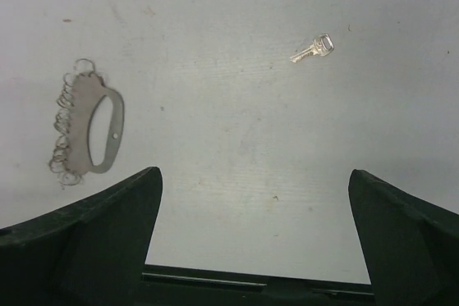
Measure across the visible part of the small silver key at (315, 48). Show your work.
Actual size ≈ 5.1 cm
Opposite edges: (293, 62), (331, 40)
Apparent size = √((331 − 293)² + (62 − 40)²) = 44 px
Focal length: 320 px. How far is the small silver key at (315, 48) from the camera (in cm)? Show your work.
Depth = focal length × actual size ÷ apparent size = 320 × 5.1 ÷ 44 = 37.1 cm
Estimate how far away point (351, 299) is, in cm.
40.6
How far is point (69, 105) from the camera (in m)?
0.456
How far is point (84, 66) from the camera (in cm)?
44.6
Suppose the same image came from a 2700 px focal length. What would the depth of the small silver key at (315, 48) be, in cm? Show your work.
Depth = focal length × actual size ÷ apparent size = 2700 × 5.1 ÷ 44 = 313.0 cm
